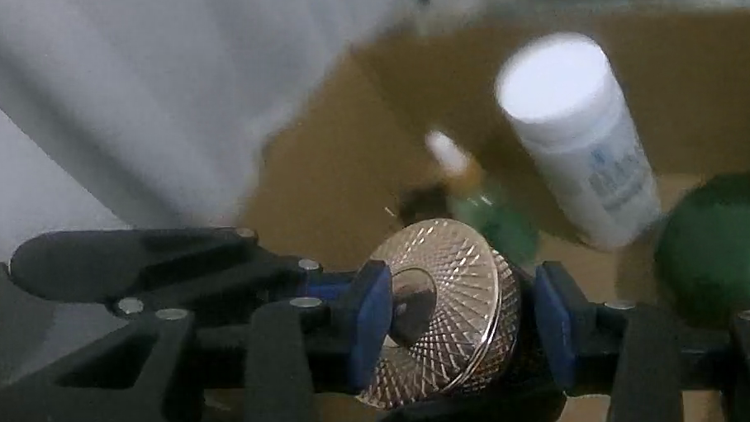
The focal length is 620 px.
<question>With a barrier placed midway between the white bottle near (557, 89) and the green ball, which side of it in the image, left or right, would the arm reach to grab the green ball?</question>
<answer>right</answer>
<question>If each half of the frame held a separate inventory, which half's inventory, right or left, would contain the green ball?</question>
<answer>right</answer>
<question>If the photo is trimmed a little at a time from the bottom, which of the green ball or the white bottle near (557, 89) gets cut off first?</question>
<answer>the green ball</answer>
